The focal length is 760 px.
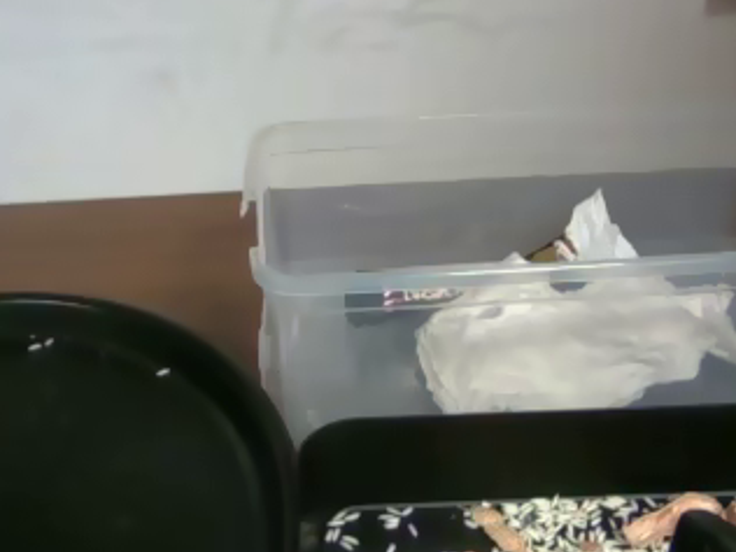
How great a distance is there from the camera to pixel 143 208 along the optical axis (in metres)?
0.59

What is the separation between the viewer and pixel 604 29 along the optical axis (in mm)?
594

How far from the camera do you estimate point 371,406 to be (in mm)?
327

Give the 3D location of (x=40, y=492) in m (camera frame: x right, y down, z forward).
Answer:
(-0.143, 0.095, 0.319)

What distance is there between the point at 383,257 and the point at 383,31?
7.50 inches

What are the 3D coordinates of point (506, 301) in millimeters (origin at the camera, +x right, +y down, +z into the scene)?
(52, 10, 294)

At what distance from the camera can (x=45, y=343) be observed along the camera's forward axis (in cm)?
41.9

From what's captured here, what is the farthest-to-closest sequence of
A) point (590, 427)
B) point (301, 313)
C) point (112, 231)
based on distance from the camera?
1. point (112, 231)
2. point (590, 427)
3. point (301, 313)

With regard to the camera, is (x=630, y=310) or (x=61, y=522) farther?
(x=630, y=310)

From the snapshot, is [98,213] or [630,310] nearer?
[630,310]

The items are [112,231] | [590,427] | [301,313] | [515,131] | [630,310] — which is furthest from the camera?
[112,231]

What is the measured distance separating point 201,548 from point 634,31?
50.2 centimetres

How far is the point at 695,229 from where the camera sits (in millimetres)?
509

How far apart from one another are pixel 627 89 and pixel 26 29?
468 millimetres

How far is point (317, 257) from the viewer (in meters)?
0.48

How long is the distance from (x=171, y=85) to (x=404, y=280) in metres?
0.36

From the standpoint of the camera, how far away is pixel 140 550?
294 mm

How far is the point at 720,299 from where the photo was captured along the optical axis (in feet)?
1.18

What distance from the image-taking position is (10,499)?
1.037 ft

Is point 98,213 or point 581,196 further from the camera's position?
point 98,213

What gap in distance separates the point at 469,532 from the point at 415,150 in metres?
0.23

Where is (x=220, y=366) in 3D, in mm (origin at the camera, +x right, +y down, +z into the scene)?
(-74, 45, 371)

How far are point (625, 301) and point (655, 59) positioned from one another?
0.32 metres
